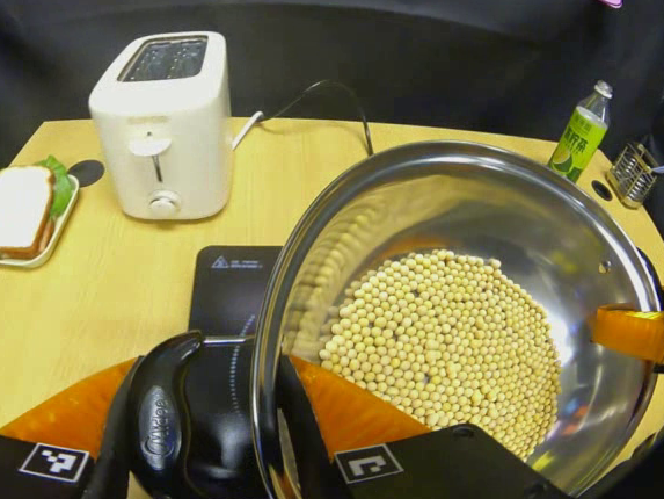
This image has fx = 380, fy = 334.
Q1. Tell me the distance from the viewpoint to the sandwich at [17, 217]. Give it in metres.
A1. 0.260 m

Q2. What's the depth to the spot at pixel [85, 189], in metres?
A2. 0.345 m

Q3. Which is the closer of the two, the steel pot at [505, 236] or the spot at pixel [153, 324]?
A3. the steel pot at [505, 236]

Q4. For the log: distance between the sandwich at [17, 217] and the steel pot at [505, 236], in metres?
A4. 0.419 m

Q5. Tell me how far it is between the white toaster at [162, 130] and the black induction cooktop at [233, 274]. Give it in metres.
A5. 0.142 m

Q6. From where the camera is, is the white toaster at [162, 130] the more distant one compared to the spot at pixel [141, 288]? True or false?
A6. false

